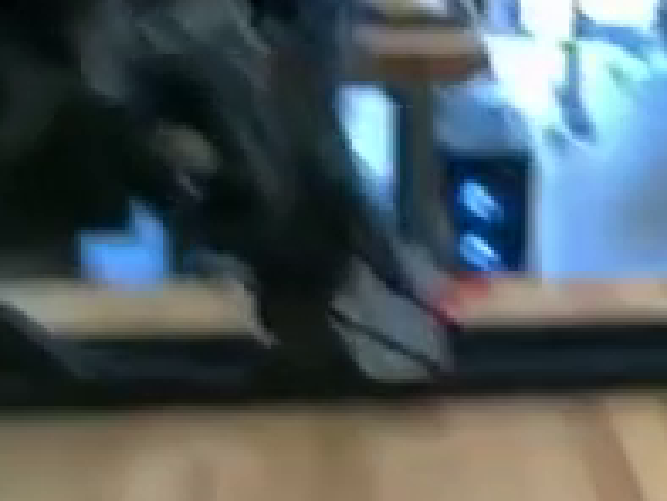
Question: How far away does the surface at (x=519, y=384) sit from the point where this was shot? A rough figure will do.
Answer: approximately 0.64 m

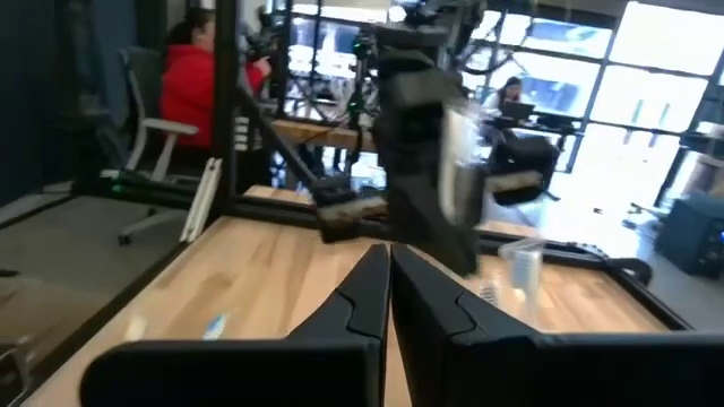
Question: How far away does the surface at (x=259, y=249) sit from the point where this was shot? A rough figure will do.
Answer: approximately 0.58 m

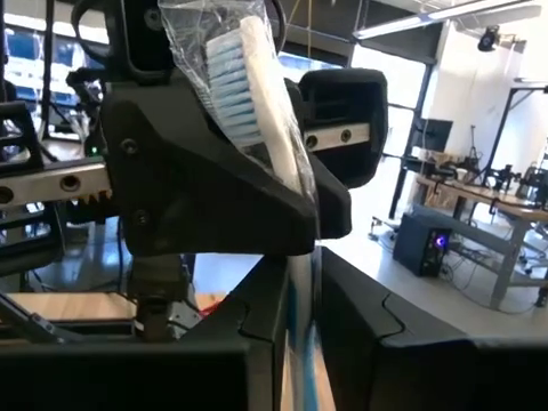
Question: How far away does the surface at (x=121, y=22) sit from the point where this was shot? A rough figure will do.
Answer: approximately 0.11 m

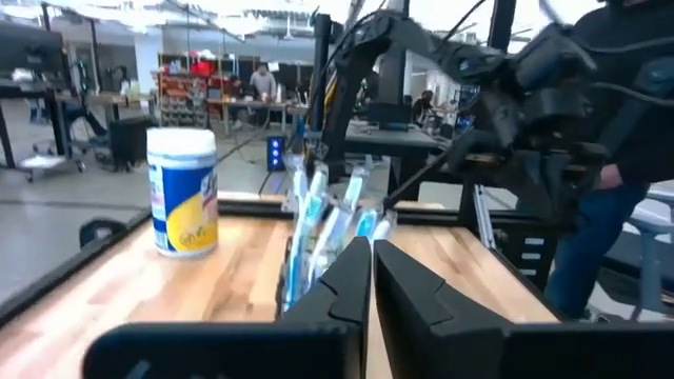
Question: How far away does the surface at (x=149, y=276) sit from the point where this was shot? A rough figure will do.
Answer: approximately 0.57 m

